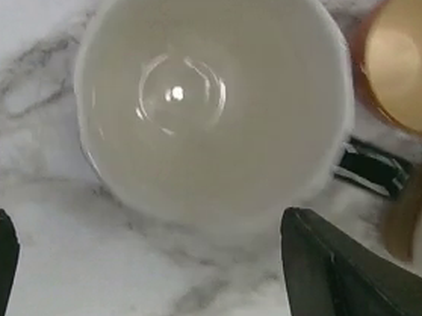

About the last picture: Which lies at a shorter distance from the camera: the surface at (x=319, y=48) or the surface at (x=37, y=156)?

the surface at (x=319, y=48)

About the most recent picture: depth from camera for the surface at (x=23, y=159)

27.7 centimetres

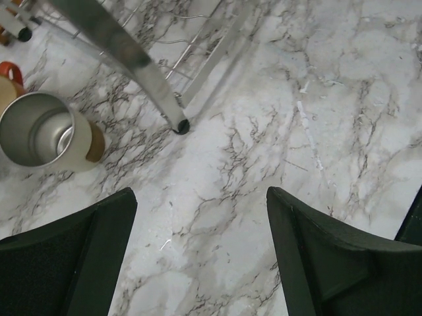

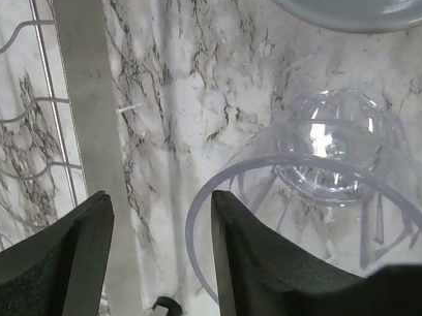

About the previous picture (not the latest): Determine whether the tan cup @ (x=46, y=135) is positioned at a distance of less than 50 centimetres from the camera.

yes

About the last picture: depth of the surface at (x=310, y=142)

20.7 centimetres

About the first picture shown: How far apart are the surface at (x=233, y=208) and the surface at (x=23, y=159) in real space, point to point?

13.7 centimetres

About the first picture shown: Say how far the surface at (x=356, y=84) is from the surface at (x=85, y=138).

12.8 centimetres

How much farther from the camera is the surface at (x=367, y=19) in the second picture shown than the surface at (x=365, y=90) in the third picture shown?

14.8 centimetres

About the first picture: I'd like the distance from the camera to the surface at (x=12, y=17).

27.0 centimetres

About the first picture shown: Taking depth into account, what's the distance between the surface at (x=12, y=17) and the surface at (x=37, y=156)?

6.6 centimetres

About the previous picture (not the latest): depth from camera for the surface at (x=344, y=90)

32.3 centimetres

